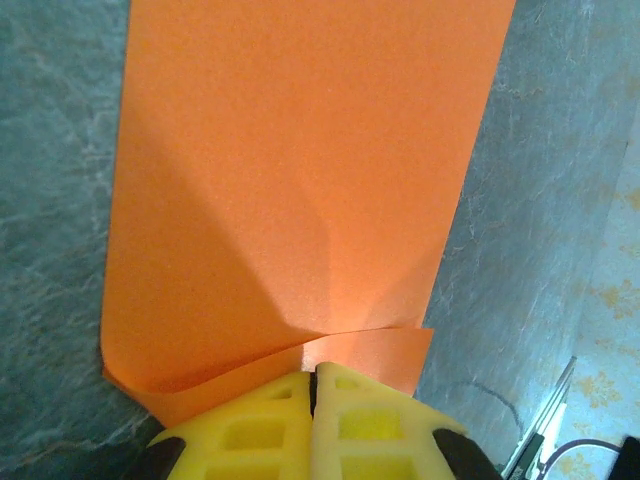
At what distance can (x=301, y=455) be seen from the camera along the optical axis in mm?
58

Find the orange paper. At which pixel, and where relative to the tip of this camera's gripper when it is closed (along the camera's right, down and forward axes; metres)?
[300,181], offset (-0.004, -0.046, -0.016)

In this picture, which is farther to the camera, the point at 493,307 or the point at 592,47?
the point at 592,47

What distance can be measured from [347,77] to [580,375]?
2.288ft

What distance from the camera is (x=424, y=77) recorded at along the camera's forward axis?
10.3 centimetres

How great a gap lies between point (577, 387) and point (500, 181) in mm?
603

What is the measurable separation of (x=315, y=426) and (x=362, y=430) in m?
0.013

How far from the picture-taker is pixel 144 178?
0.182ft

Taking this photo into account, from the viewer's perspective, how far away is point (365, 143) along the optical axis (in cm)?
9.1

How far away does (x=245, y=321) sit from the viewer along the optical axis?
7.5cm

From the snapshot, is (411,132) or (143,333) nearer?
(143,333)

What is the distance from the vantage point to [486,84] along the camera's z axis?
0.132 m

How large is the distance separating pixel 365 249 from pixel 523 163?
0.126 m

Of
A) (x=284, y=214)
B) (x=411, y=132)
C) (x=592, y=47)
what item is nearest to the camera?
(x=284, y=214)

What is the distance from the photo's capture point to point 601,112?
0.996ft

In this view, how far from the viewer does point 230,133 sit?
0.064 metres

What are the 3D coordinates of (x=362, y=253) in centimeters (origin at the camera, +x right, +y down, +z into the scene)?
(1.2, 0.3, 9.9)

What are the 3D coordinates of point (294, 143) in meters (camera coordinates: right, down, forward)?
(-0.004, -0.018, 0.075)
